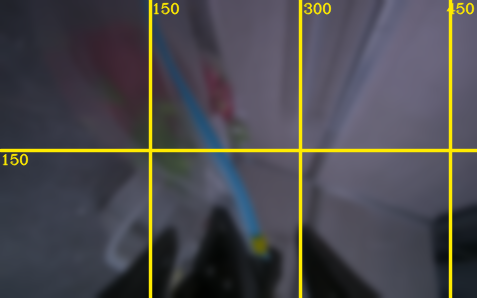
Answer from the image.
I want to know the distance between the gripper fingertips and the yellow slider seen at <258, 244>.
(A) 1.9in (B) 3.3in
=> A
